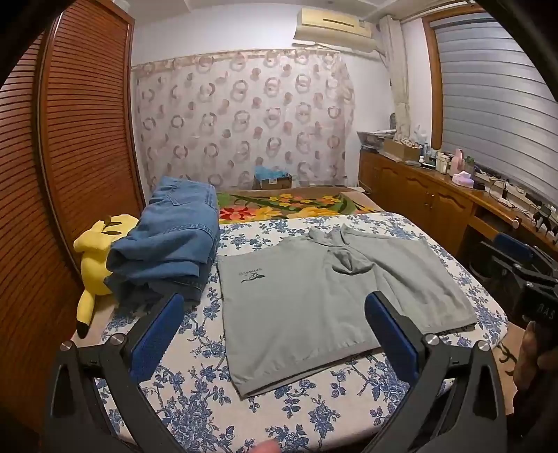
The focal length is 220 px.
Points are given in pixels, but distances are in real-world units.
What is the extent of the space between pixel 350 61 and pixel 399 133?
95.0cm

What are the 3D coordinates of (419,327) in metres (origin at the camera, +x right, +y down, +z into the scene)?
(0.205, 0.130, 0.231)

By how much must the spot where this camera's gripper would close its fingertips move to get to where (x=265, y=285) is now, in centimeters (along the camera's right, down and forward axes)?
(-1.2, 4.6, 20.1)

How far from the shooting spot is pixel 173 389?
17.7cm

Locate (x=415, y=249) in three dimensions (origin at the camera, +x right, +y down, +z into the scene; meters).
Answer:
(0.309, 0.033, 0.394)

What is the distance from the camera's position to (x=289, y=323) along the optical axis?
266mm

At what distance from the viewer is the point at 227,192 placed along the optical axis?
1519mm

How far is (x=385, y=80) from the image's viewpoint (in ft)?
5.681

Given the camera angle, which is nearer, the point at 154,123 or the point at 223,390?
the point at 223,390

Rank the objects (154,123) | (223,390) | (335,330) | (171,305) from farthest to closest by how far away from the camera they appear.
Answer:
(154,123) > (335,330) > (223,390) > (171,305)

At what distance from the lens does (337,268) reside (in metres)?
0.360

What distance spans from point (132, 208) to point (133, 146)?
0.389 metres

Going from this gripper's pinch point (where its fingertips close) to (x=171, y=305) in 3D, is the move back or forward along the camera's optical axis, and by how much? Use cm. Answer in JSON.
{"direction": "back", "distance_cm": 3.8}

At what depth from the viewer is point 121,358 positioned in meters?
0.052

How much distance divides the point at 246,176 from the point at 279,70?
1.174 meters

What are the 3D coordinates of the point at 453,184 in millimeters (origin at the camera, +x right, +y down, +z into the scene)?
(1222, -335, 1054)

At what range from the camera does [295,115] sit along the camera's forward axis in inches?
75.57

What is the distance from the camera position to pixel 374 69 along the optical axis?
1.672 m

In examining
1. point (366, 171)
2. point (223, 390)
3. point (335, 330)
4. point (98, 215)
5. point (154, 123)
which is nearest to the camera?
point (223, 390)

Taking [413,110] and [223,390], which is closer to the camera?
[223,390]

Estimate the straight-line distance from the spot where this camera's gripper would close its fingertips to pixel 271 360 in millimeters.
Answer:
139

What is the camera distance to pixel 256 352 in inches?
8.97

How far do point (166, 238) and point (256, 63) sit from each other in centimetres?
215.7

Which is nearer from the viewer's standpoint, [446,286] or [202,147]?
[446,286]

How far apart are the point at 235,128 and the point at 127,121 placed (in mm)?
1159

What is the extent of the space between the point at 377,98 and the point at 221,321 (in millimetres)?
2580

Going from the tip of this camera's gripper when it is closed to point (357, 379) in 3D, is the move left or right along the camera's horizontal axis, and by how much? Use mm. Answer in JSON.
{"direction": "right", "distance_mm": 94}
